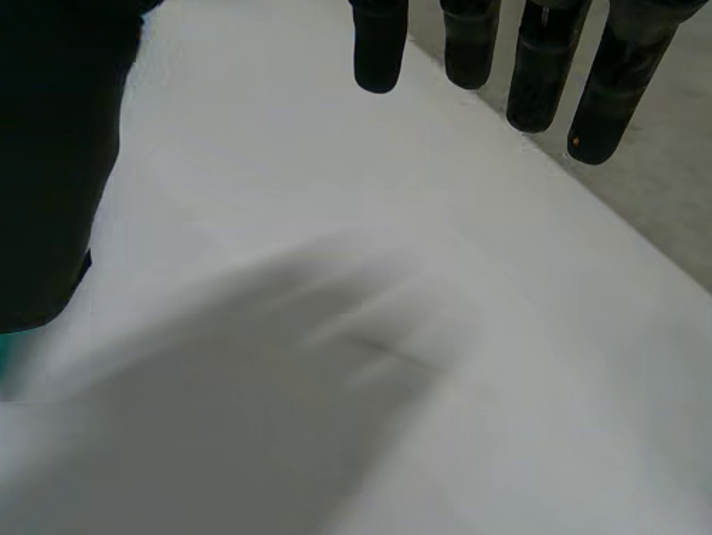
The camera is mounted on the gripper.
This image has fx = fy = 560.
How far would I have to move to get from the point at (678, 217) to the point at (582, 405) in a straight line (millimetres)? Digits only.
422
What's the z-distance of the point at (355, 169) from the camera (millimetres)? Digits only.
359
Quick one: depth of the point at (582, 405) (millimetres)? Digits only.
295
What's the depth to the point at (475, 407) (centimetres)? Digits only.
24.7
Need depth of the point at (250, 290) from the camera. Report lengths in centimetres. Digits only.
22.7
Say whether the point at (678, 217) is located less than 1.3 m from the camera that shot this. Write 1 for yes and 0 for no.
1
